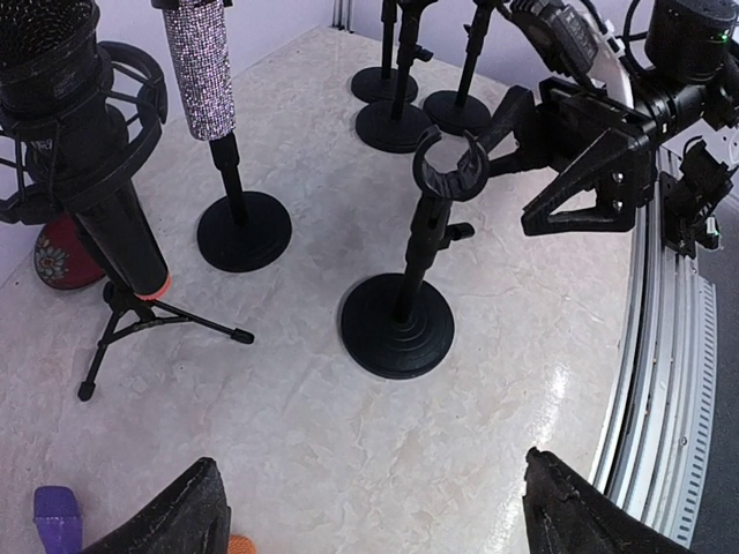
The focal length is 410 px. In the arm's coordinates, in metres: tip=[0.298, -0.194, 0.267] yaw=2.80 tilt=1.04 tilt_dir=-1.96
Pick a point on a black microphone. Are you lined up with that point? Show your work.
Black microphone: at (81, 161)
Spot straight below the gripper: (353, 506)
Error right in the picture ≈ -0.116 m
Error up in the picture ≈ 0.102 m
Picture right, in the arm's axes = (cos(yaw), sin(yaw)) = (cos(2.80), sin(2.80)) = (-0.942, 0.335)
Picture up, in the arm's axes = (-sin(yaw), cos(yaw)) = (-0.335, -0.942)
Move = error right * picture right + error up * picture up = -0.116 * (-0.942, 0.335) + 0.102 * (-0.335, -0.942) = (0.075, -0.135) m
Goal = tip + move = (0.298, -0.194) + (0.075, -0.135) = (0.373, -0.329) m
Distance to move = sqrt(0.075^2 + (-0.135)^2) = 0.154 m
Lined up (within 0.02 m)? 0.154 >= 0.02, so no
